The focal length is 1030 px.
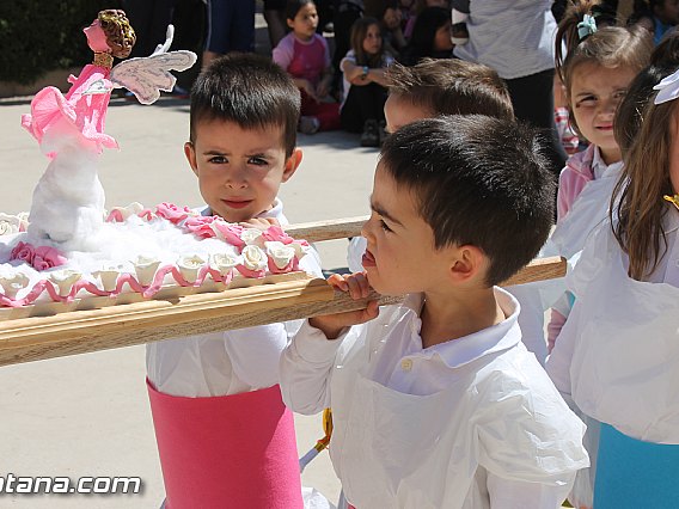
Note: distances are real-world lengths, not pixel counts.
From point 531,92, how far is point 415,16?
13.7ft

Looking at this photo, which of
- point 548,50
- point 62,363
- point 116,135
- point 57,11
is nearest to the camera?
point 62,363

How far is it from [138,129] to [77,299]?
616 centimetres

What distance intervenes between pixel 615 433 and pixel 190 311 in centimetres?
84

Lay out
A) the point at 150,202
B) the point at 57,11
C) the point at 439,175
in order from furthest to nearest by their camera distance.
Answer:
the point at 57,11
the point at 150,202
the point at 439,175

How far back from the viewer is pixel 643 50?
276 centimetres

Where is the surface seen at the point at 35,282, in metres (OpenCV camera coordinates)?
(-0.42, 0.04, 1.43)

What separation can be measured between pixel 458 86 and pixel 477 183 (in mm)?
771

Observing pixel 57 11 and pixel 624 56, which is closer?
pixel 624 56

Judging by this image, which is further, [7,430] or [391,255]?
[7,430]

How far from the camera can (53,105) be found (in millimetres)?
1581

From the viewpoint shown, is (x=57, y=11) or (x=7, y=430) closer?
(x=7, y=430)

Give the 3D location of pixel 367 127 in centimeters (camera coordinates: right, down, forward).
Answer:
(19, -87, 707)

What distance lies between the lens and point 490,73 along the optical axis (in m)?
2.30

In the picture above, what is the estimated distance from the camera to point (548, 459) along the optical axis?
1416 millimetres

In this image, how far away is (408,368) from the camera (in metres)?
1.54

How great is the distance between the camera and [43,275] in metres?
1.46

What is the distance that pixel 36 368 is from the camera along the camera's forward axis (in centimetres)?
358

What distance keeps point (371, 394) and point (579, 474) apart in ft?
2.84

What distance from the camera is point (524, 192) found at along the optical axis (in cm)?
147

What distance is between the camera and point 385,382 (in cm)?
157

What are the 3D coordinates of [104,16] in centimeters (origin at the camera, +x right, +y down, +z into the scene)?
(-36, -36, 158)

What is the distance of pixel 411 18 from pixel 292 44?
1224mm
